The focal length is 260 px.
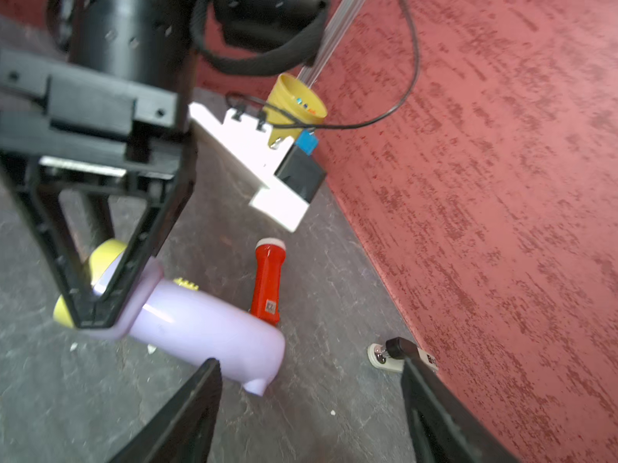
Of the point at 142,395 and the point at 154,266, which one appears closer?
the point at 154,266

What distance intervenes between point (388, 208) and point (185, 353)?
1.825 ft

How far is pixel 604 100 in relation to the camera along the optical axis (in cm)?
37.9

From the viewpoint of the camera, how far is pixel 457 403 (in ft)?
0.238

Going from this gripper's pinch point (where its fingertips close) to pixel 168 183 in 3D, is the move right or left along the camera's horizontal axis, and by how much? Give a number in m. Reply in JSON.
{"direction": "left", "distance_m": 0.064}

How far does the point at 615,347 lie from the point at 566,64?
1.334ft

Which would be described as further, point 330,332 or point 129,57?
point 330,332

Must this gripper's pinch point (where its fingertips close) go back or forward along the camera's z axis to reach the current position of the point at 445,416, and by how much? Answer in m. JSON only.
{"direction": "back", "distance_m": 0.028}

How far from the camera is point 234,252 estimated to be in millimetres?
400

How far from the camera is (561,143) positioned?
41.3cm

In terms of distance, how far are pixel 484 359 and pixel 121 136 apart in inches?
24.67

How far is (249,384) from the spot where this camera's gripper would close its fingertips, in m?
0.078

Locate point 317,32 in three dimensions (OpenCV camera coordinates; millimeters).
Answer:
(5, -104, 144)

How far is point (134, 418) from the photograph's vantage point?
0.770 ft

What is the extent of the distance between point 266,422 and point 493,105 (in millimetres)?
591

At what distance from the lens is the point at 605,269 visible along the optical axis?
38.8 cm

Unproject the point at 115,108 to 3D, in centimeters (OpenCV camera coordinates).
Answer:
(-7.4, -4.4, 9.8)

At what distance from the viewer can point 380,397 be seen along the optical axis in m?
0.417

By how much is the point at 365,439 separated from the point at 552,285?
1.229ft

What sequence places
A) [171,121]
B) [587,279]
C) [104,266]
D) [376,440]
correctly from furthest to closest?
[587,279]
[376,440]
[104,266]
[171,121]

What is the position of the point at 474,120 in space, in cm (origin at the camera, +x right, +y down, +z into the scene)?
(31.4, -19.7, 49.2)

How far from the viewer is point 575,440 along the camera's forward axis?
16.55 inches

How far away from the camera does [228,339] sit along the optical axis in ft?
0.484

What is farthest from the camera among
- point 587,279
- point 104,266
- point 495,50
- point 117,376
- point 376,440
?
point 495,50

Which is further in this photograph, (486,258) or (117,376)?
(486,258)

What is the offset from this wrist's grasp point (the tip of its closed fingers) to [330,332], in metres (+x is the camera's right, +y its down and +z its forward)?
(0.035, 0.105, 0.334)

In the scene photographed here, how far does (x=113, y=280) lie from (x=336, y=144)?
0.672m
